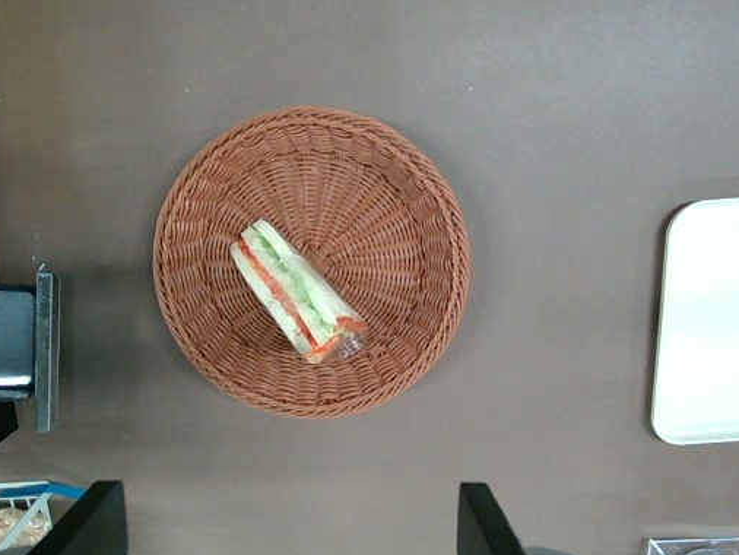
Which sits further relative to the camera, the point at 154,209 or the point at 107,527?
the point at 154,209

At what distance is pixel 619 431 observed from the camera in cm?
63.1

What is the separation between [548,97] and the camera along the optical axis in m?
0.551

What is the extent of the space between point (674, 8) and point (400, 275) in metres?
0.343

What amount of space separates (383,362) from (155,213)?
0.274m

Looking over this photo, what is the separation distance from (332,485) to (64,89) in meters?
0.496

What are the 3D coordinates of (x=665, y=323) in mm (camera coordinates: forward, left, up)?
(600, -306, -48)

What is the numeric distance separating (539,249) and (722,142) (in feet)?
0.637

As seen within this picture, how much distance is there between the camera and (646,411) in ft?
2.056

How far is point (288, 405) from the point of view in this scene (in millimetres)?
555

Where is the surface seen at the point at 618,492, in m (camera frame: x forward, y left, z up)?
(0.648, -0.284, -0.247)

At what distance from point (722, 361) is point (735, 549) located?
0.802ft

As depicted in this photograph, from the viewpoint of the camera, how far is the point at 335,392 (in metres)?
0.567

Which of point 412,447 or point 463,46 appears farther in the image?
point 412,447

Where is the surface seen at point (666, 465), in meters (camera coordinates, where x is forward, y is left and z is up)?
(0.642, -0.334, -0.212)

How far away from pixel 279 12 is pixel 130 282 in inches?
11.85

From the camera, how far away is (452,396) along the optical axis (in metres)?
0.616

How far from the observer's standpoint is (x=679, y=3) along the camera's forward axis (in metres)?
0.538

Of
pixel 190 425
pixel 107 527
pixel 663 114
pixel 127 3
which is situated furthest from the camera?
pixel 190 425

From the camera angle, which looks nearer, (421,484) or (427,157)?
(427,157)

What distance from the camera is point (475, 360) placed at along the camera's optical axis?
0.607m

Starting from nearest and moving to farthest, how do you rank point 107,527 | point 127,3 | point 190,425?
point 107,527, point 127,3, point 190,425

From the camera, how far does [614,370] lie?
2.017 feet
